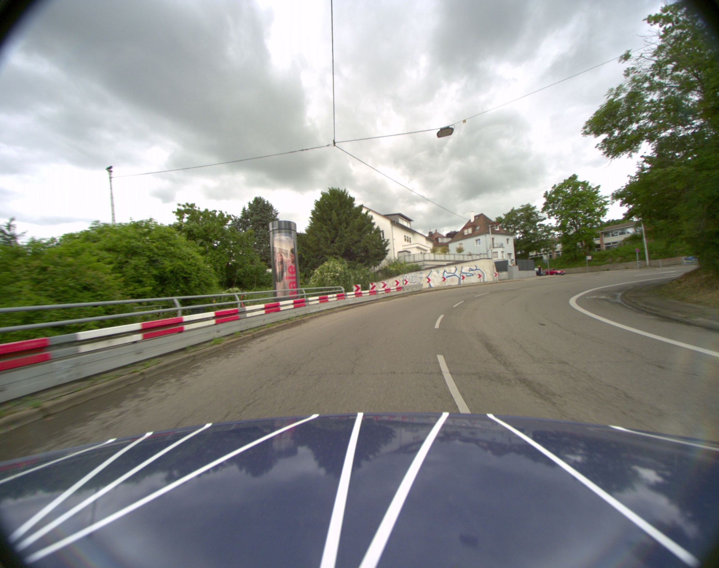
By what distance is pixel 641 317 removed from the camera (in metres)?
9.82

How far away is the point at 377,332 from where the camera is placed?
28.4 feet

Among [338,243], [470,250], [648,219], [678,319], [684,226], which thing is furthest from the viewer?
[470,250]

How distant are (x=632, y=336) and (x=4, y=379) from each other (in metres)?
12.7

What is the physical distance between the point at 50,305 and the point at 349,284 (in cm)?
1853

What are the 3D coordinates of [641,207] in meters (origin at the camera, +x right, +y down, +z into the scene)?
(17.21, -4.84, 15.49)

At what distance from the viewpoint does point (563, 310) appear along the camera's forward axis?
39.4 ft

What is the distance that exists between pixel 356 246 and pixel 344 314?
44.2 ft

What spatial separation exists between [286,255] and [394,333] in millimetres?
7644

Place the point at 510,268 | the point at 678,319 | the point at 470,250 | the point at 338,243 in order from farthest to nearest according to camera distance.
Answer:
the point at 470,250 → the point at 510,268 → the point at 338,243 → the point at 678,319

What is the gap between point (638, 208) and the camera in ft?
48.5

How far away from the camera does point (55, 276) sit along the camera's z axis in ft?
22.4

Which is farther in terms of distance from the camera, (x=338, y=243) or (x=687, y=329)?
(x=338, y=243)

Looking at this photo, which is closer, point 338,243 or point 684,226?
point 684,226

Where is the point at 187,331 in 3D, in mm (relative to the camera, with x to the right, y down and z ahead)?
(-3947, 1013, 5738)

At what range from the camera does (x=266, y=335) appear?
7.80 meters

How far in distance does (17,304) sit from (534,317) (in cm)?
1573

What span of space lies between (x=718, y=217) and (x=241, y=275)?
3835 cm

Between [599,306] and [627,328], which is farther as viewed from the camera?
[599,306]

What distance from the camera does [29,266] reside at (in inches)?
268

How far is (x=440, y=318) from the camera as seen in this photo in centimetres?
1124

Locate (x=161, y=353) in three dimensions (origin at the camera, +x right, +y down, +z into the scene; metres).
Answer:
(-4.01, 1.34, 5.08)

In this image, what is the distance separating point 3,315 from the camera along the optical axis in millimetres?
5851
